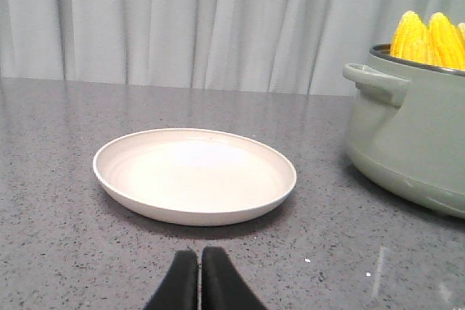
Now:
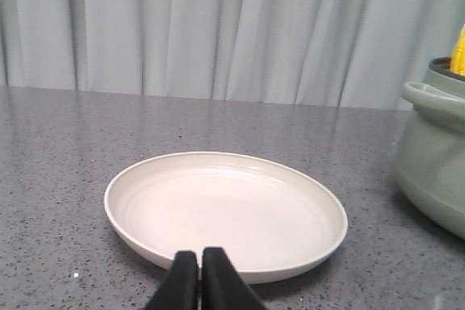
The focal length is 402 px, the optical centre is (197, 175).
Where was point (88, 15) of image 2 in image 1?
[75, 10]
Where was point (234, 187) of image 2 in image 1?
[206, 157]
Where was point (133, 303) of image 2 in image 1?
[118, 241]
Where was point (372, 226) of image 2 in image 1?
[322, 187]
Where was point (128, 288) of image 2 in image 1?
[114, 231]
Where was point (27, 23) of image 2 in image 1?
[17, 17]
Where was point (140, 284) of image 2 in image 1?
[124, 228]
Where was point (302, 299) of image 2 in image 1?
[256, 237]
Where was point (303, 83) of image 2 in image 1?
[275, 72]
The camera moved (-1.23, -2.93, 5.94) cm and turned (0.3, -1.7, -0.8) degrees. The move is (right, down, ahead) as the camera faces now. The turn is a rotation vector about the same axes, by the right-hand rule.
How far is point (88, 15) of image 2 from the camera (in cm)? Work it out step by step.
Same point in image 1: (75, 10)
Lens distortion: small
With the camera's turn undone = (75, 10) rotated by (-0.3, 1.7, 0.8) degrees = (90, 12)
Disparity in y = 12 − 15 = -3 px, too small to triangulate
Depth by eye ≈ 67.7 cm
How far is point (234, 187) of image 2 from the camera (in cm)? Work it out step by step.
Same point in image 1: (206, 157)
Lens distortion: small
With the camera's turn undone = (206, 157) rotated by (-0.3, 1.7, 0.8) degrees = (218, 159)
Disparity in y = 159 − 187 = -28 px
Pixels from centre = 159 − 175 = -16 px
Depth = (focal length × move down − pixels from centre × move ahead) ÷ disparity = (402 × (-2.93) − (-16) × 5.94) ÷ (-28) = (-1177.86 − (-95.04)) ÷ (-28) = -1082.82 ÷ (-28) = 38.7 cm
